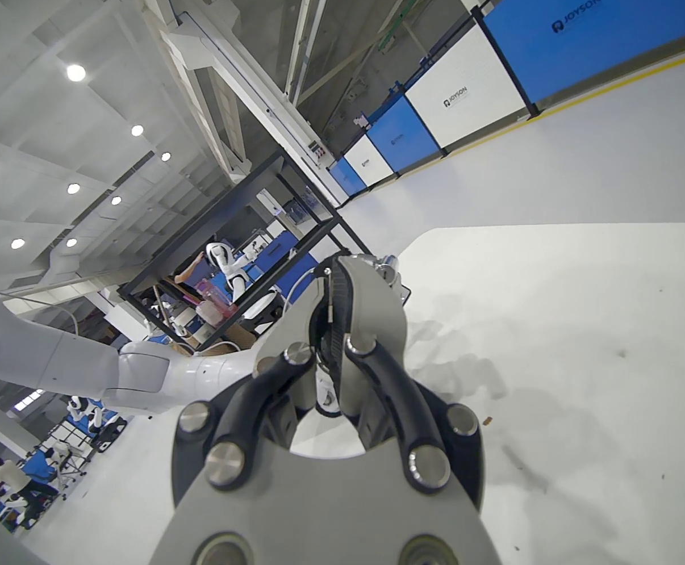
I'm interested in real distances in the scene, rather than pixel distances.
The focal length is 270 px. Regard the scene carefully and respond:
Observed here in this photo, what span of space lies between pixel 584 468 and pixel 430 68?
476.1 cm

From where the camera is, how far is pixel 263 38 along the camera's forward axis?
14.939 ft

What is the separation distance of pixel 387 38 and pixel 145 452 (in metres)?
7.416

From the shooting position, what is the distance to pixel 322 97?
6.285m

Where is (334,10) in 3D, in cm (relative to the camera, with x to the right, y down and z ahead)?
(-14.4, -485.3, 444.4)

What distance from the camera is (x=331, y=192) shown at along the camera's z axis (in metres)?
6.120

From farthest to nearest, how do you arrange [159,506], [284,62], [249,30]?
[284,62]
[249,30]
[159,506]

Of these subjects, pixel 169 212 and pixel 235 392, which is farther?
pixel 169 212

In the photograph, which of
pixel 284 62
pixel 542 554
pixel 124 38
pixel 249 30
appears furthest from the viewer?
pixel 284 62

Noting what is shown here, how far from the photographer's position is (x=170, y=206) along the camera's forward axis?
6343 millimetres

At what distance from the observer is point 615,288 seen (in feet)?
0.915

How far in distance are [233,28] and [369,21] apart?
248.6 centimetres

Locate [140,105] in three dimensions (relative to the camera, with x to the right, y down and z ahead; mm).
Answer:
(-3295, -2872, 4050)

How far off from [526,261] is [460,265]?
0.127 meters

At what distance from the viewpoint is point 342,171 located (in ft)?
20.283

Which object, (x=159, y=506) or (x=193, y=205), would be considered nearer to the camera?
(x=159, y=506)

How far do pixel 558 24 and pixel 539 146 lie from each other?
4.010ft

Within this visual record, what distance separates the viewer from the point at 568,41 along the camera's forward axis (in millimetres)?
2353

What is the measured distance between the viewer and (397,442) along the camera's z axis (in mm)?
64

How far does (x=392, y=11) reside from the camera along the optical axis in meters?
4.263

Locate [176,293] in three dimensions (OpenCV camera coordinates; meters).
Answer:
(-0.729, 0.051, 1.150)

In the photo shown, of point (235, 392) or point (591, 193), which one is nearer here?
point (235, 392)

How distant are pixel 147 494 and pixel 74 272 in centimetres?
572.2
